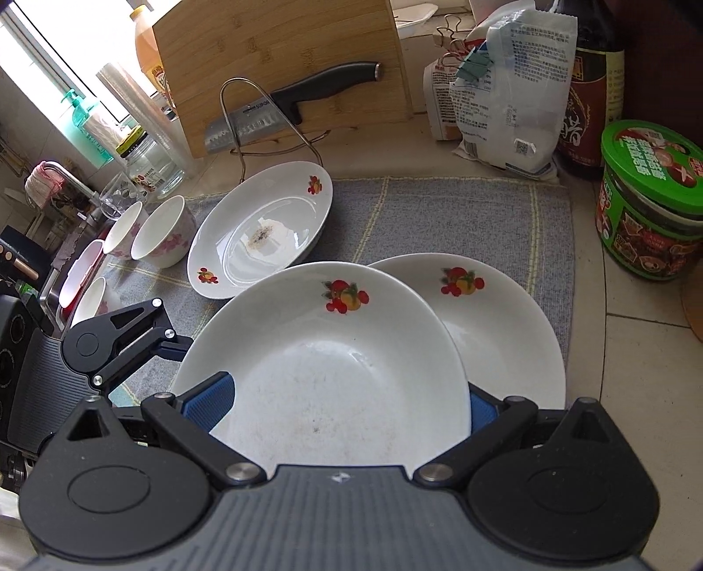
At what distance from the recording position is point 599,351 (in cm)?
16.1

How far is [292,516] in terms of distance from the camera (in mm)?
44

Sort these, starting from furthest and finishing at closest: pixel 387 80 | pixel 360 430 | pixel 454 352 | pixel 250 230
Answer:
pixel 250 230
pixel 387 80
pixel 360 430
pixel 454 352

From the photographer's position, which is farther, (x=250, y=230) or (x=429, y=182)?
(x=250, y=230)

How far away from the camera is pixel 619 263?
178 millimetres

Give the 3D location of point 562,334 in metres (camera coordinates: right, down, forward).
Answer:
(0.143, 0.023, 0.177)

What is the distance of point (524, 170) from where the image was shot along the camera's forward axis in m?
0.234

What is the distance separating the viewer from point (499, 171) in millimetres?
265

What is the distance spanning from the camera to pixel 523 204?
0.237 meters

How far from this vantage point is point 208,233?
0.360m

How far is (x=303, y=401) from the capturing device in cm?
16.1

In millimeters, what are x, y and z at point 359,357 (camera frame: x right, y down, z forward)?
(8, 29, 158)

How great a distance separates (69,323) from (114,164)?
0.508 metres

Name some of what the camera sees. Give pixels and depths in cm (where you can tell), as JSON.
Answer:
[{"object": "green tub", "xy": [651, 197]}, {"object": "dark bottle", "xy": [588, 88]}, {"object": "food stain", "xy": [263, 229], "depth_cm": 34.7}, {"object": "snack bag", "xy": [505, 97], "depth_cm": 20.1}, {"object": "wire rack", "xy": [281, 114]}]

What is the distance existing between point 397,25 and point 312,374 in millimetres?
337

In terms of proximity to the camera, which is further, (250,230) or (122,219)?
(122,219)

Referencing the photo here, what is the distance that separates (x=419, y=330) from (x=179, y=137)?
0.584 meters

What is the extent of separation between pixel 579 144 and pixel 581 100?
4.4 cm
